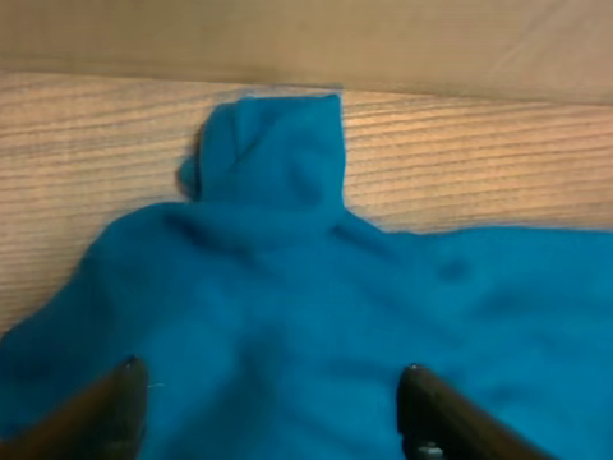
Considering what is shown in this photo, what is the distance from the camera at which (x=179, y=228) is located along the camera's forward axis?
187 millimetres

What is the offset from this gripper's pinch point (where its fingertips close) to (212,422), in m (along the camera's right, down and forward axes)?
(-0.032, 0.047, 0.076)

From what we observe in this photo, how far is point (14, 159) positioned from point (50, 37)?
5.6 centimetres

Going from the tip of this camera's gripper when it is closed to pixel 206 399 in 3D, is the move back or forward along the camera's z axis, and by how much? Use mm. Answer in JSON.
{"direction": "forward", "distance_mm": 79}

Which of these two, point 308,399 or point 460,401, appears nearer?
point 460,401

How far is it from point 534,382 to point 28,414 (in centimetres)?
24.4

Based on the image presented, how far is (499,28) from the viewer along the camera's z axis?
224 millimetres

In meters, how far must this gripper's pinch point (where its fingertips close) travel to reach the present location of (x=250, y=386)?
0.09

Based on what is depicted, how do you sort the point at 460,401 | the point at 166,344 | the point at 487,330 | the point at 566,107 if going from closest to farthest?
the point at 460,401 < the point at 166,344 < the point at 487,330 < the point at 566,107

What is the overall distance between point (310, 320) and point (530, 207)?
0.17 m

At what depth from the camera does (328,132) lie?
22.6 cm

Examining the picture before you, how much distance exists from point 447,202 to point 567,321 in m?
0.10

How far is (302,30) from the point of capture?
0.655 ft

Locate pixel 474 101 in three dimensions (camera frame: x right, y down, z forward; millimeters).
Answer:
(111, -85, 284)

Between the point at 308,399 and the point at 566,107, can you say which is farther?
the point at 566,107

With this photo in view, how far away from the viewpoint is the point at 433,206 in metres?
0.25

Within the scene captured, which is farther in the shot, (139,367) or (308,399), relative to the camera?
(308,399)

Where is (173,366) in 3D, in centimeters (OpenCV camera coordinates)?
(-5.6, 5.7, 17.1)

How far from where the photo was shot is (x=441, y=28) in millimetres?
217

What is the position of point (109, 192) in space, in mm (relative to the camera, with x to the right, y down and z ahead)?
(-93, -18, 189)

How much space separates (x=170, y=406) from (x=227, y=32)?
0.554ft

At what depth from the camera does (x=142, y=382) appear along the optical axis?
90mm

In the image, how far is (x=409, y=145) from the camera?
0.838 feet

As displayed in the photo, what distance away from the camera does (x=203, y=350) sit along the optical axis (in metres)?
0.18

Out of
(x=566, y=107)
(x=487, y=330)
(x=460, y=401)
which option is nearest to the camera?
(x=460, y=401)

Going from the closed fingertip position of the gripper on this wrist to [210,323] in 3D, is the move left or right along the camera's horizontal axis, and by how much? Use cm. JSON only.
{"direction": "left", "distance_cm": 3.5}

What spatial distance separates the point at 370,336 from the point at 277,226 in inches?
2.80
